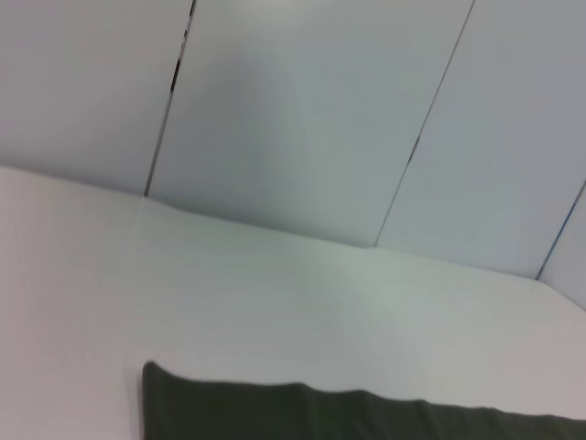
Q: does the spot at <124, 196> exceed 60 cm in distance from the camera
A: yes
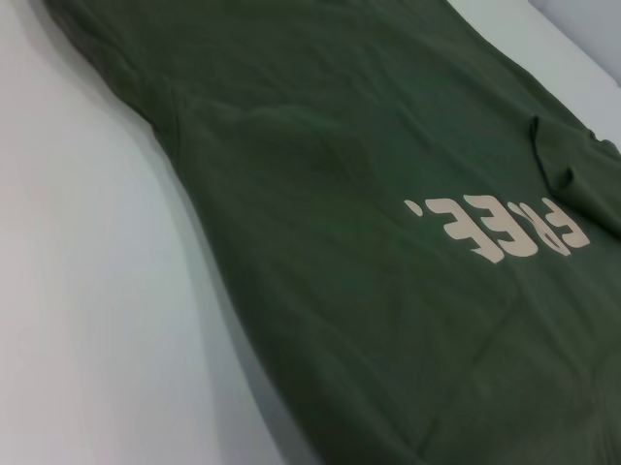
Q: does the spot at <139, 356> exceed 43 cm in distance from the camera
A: no
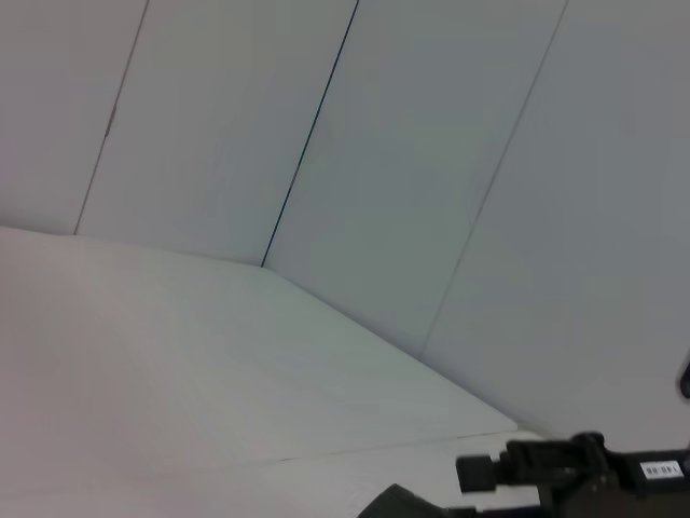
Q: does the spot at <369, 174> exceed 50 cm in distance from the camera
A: yes
